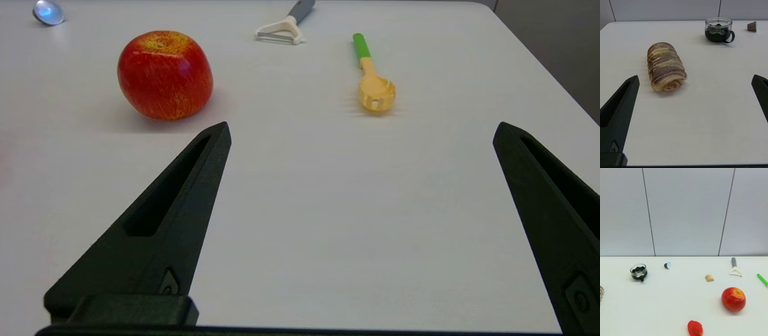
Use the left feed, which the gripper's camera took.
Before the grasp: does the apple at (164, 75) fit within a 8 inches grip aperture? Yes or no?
Yes
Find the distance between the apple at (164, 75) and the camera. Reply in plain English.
The apple at (164, 75) has a depth from the camera of 12.3 inches.
